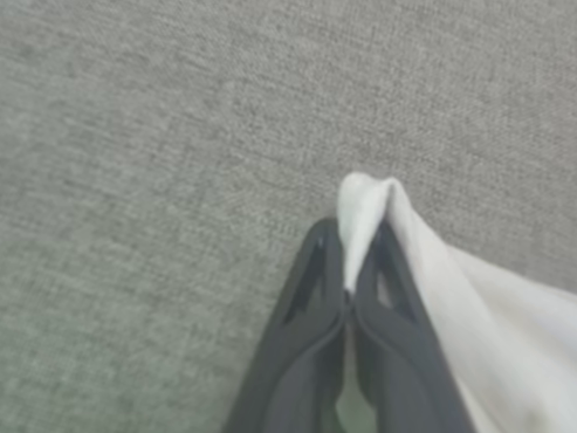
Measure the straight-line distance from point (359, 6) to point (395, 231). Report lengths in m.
0.067 m.
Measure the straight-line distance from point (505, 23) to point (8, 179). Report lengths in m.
0.120 m.
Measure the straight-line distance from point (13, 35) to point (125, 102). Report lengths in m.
0.025 m.
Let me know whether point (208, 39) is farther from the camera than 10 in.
No.
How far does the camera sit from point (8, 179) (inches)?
4.0 in.
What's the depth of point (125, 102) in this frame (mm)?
110 mm.
